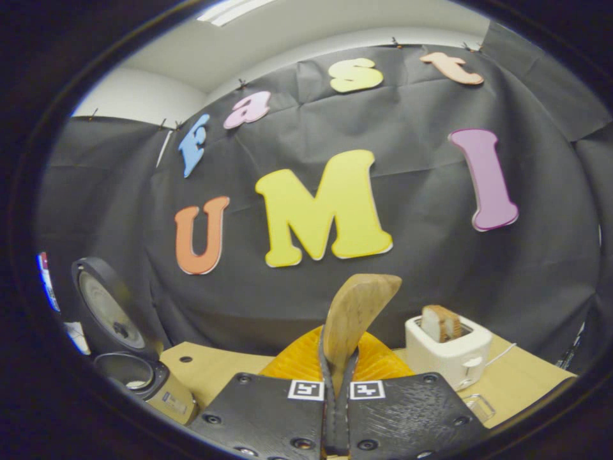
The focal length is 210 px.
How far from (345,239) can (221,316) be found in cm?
53.7

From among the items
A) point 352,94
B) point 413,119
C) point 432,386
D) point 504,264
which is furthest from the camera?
point 352,94

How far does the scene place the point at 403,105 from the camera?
49.7cm

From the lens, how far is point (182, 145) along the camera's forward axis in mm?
889

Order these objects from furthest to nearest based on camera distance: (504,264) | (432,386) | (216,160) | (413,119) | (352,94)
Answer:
(216,160) > (352,94) > (413,119) > (504,264) > (432,386)

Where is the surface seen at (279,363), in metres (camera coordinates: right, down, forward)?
(-0.016, 0.075, 0.085)

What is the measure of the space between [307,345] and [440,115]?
2.271 feet

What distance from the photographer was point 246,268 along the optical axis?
62.5cm

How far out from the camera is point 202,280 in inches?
27.32

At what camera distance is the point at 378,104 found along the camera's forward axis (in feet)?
1.746

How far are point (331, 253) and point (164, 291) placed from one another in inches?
32.67

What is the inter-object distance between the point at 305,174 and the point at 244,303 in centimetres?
48.2

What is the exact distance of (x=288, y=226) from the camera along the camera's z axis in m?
0.587

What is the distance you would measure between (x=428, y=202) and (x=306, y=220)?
317 millimetres

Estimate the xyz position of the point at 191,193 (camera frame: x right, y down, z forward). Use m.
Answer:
(-0.493, -0.186, 0.789)

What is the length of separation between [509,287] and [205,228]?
1.012 meters

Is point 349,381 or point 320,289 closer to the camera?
point 349,381

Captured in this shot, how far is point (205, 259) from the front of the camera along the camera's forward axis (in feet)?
2.283

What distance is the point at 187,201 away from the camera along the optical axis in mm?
790

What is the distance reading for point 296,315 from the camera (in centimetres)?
54.8

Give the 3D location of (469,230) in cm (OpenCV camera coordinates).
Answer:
(38.5, -0.8, 39.3)

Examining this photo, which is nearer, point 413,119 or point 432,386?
point 432,386

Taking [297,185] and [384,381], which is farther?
[297,185]
